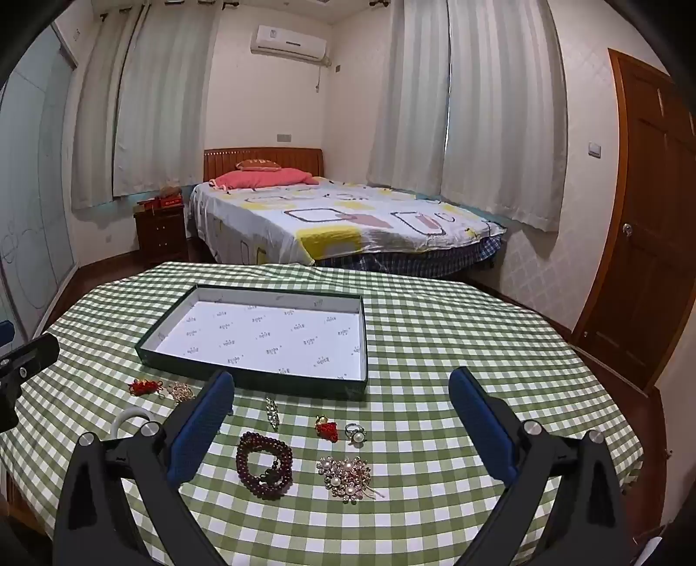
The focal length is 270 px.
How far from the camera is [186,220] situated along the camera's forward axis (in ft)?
7.063

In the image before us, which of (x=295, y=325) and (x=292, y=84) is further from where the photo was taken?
(x=292, y=84)

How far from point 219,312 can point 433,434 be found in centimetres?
40.0

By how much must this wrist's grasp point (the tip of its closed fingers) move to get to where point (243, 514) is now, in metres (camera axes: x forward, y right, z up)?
(0.039, -0.086, -0.156)

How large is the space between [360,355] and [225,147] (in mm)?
2663

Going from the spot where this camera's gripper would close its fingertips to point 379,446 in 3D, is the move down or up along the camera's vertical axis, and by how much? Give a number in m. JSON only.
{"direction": "down", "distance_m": 0.121}

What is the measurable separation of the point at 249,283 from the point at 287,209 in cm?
54.8

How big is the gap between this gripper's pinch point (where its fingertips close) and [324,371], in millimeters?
230

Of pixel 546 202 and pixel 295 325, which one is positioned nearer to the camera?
pixel 295 325

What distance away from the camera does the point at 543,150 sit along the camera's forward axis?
101.7cm

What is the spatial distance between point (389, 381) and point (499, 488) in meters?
0.205

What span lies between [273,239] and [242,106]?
2294 millimetres

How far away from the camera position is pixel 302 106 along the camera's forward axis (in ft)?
7.913

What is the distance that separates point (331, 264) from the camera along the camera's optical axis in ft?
2.600

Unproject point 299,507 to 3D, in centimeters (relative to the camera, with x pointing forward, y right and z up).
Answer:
(18.4, -3.6, -18.8)

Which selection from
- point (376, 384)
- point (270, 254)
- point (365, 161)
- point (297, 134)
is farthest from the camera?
point (297, 134)

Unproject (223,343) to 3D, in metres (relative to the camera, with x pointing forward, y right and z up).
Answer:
(0.382, -0.179, -0.069)

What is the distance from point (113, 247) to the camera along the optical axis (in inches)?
72.00

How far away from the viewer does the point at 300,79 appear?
222.3cm

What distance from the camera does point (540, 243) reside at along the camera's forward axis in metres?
1.283

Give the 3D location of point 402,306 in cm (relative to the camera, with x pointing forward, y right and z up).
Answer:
(51.8, 12.5, -1.6)

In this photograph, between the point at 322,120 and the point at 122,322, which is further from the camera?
the point at 322,120

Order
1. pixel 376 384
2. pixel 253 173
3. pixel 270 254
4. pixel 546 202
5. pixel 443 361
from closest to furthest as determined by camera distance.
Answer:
pixel 376 384, pixel 443 361, pixel 270 254, pixel 546 202, pixel 253 173

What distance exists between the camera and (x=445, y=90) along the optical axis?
1383mm

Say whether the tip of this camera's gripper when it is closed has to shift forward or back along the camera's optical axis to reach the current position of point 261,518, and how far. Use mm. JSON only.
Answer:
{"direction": "forward", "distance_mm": 39}

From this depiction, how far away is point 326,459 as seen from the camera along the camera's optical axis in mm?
235

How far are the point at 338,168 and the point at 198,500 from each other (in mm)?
2953
